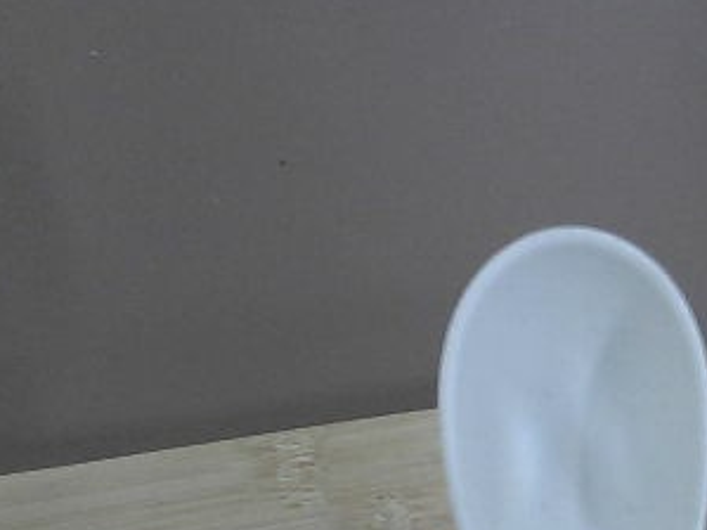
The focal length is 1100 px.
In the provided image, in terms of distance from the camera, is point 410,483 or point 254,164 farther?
point 254,164

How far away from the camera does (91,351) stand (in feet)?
0.94

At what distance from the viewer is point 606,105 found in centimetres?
30.7

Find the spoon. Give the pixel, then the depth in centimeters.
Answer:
(580,512), 15.9 centimeters

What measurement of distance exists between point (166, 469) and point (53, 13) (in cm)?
12.0

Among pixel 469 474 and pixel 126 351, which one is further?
pixel 126 351

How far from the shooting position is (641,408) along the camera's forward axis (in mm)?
170

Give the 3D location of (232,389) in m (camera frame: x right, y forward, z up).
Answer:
(-0.031, 0.286, -0.032)

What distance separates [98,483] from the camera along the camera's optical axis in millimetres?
264

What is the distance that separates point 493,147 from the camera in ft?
0.99

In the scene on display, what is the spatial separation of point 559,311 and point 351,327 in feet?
0.39

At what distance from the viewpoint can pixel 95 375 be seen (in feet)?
0.93

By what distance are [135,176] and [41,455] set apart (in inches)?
2.91

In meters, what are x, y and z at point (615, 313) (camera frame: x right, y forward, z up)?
(0.043, 0.177, -0.008)

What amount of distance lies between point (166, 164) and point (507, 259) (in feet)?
0.45

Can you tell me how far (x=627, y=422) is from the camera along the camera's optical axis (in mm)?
168

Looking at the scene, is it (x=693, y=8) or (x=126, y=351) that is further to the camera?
(x=693, y=8)

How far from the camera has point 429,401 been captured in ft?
0.95
